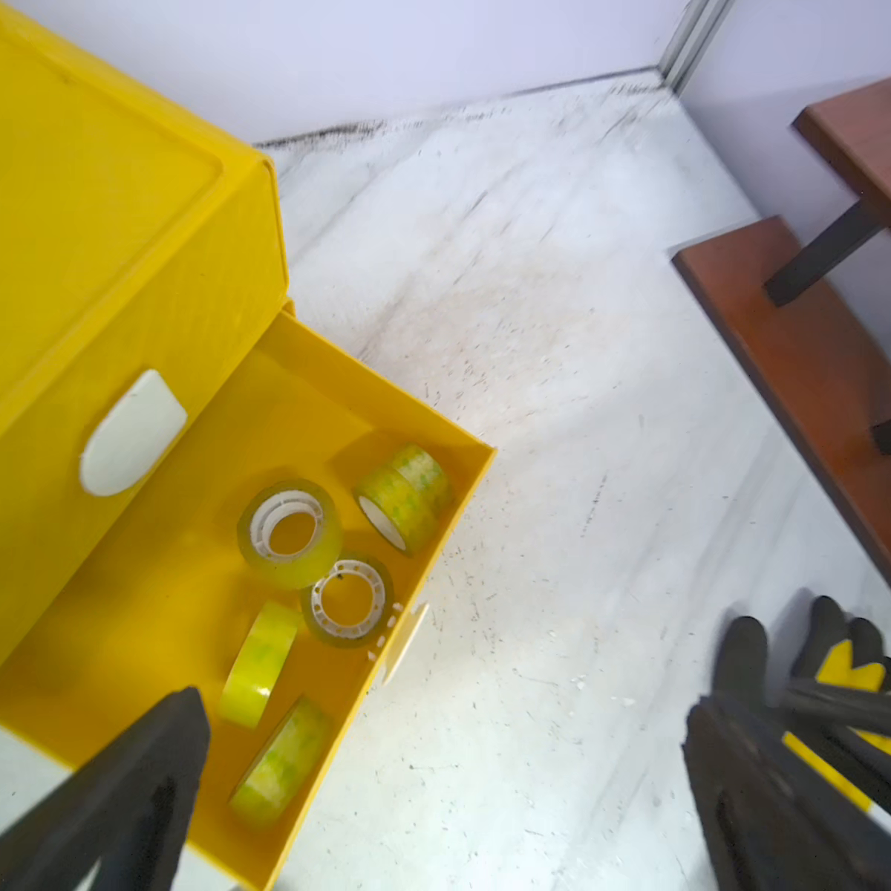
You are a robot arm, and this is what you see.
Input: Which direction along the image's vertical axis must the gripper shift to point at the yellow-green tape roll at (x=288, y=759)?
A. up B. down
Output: B
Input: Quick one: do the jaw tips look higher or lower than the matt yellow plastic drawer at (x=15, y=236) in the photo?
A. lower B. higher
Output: A
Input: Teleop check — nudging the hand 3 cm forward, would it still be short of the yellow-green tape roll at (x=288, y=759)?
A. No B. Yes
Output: B
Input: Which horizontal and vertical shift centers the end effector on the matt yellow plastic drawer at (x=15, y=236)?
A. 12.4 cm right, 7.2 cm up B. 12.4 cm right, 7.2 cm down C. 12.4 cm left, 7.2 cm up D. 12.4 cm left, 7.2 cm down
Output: C
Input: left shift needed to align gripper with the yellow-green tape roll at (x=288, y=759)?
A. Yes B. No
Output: A
